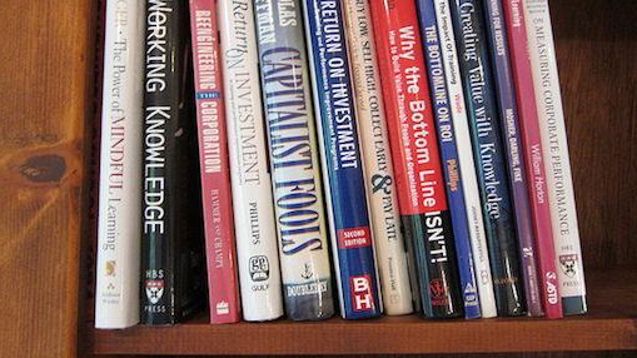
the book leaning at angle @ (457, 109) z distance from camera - 35.3 centimeters
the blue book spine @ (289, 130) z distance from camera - 34.6 centimeters
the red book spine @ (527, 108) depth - 35.2 centimeters
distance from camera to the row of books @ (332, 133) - 34.8 centimeters
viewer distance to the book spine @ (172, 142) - 34.8 centimeters
